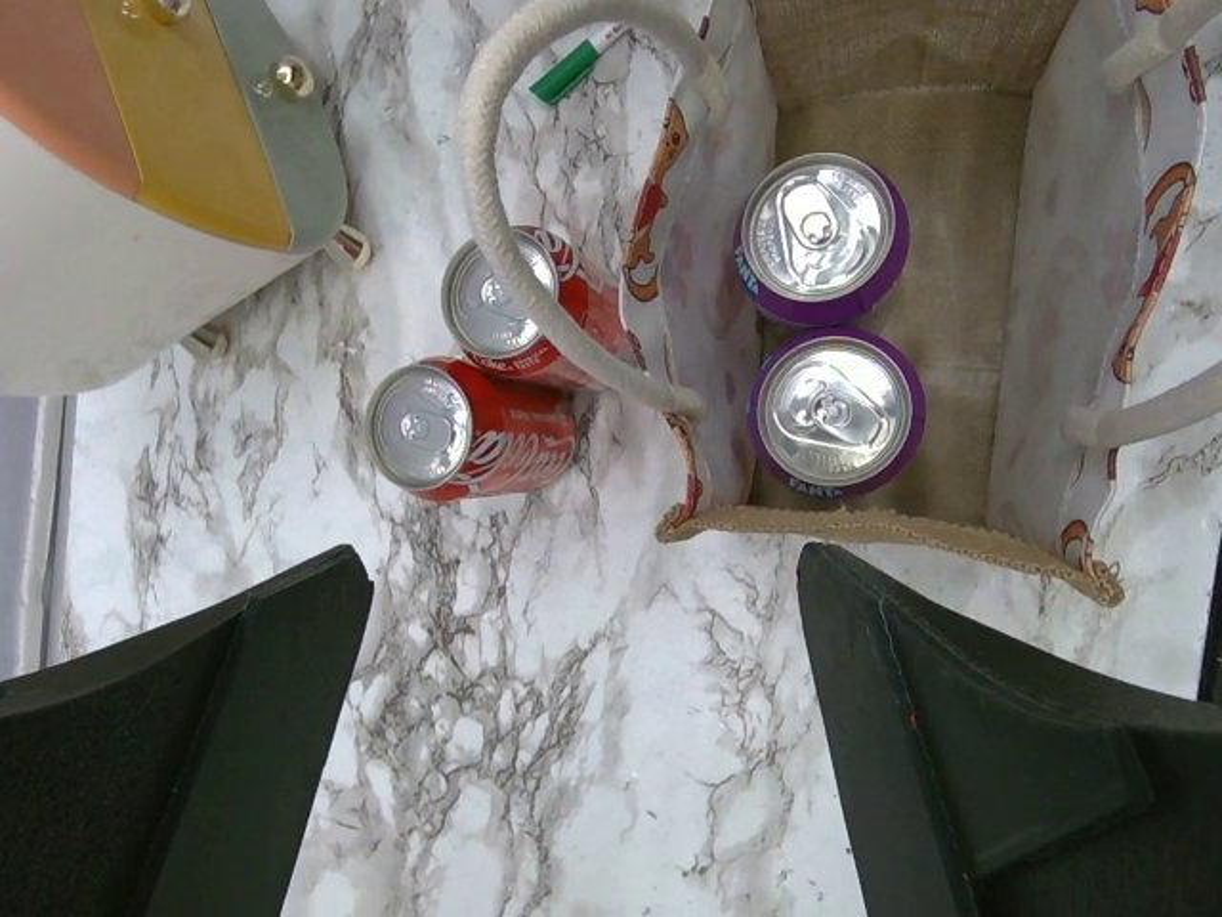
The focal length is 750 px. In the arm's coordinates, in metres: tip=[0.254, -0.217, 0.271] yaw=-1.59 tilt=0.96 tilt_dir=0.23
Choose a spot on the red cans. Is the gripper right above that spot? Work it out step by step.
Red cans: at (501, 432)
Where the gripper would land: (692, 536)
Gap right in the image: about -0.097 m
Gap up in the image: about 0.041 m
Image right, in the arm's axes = (cos(yaw), sin(yaw)) = (cos(-1.59), sin(-1.59)) = (-0.019, -1.000)
Image up, in the arm's axes = (-sin(yaw), cos(yaw)) = (1.000, -0.019)
Move = gap right * image right + gap up * image up = -0.097 * (-0.019, -1.000) + 0.041 * (1.000, -0.019) = (0.043, 0.096) m
New position = tip + move = (0.254, -0.217) + (0.043, 0.096) = (0.297, -0.121) m
Distance to move = sqrt(0.043^2 + 0.096^2) = 0.105 m
Lined up (within 0.02 m)? 0.105 >= 0.02, so no
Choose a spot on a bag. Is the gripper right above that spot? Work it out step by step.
Bag: at (716, 383)
Where the gripper would land: (692, 536)
Gap right in the image: about -0.009 m (as if seen from straight overhead; perspective puts the point's pixel right of the landing spot)
Gap up in the image: about 0.064 m
Image right, in the arm's axes = (cos(yaw), sin(yaw)) = (cos(-1.59), sin(-1.59)) = (-0.019, -1.000)
Image up, in the arm's axes = (-sin(yaw), cos(yaw)) = (1.000, -0.019)
Move = gap right * image right + gap up * image up = -0.009 * (-0.019, -1.000) + 0.064 * (1.000, -0.019) = (0.064, 0.008) m
New position = tip + move = (0.254, -0.217) + (0.064, 0.008) = (0.318, -0.209) m
Distance to move = sqrt(0.064^2 + 0.008^2) = 0.064 m
Lined up (within 0.02 m)? 0.064 >= 0.02, so no
